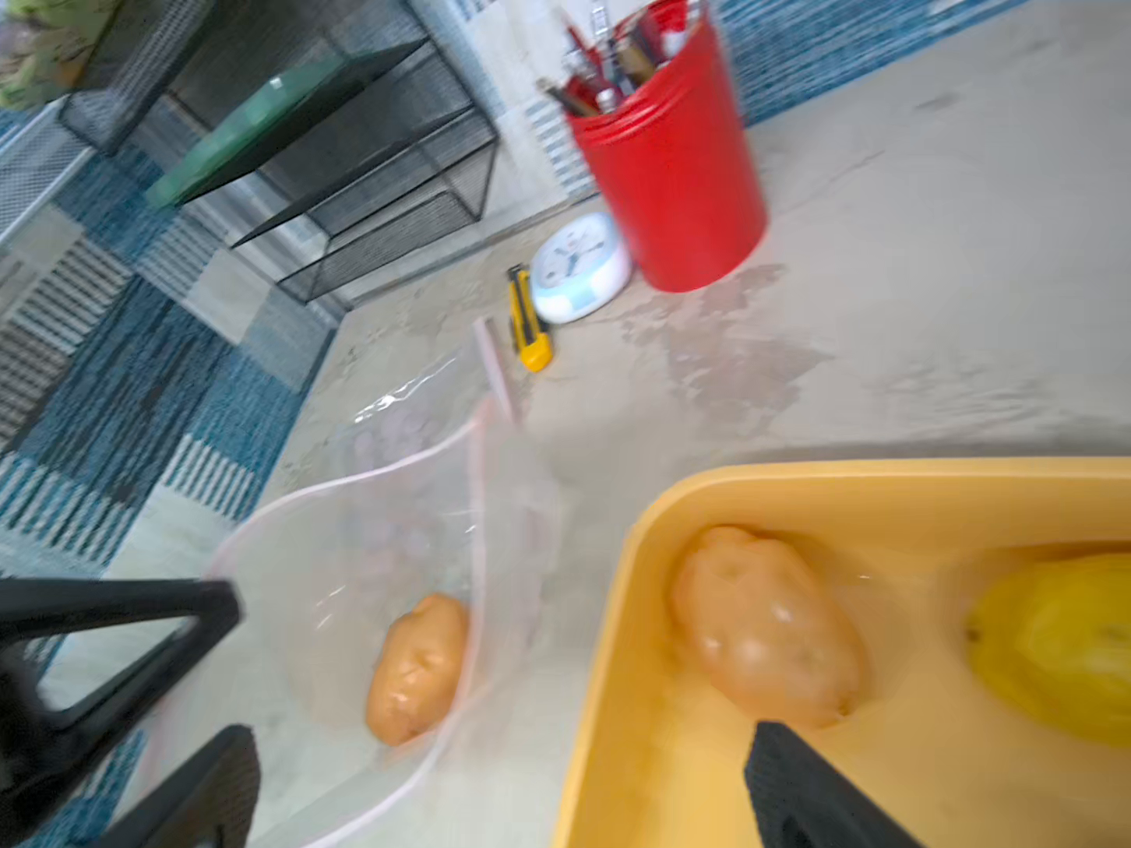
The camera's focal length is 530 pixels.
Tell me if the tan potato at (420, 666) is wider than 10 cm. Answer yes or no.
no
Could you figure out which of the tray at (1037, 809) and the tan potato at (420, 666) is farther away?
the tan potato
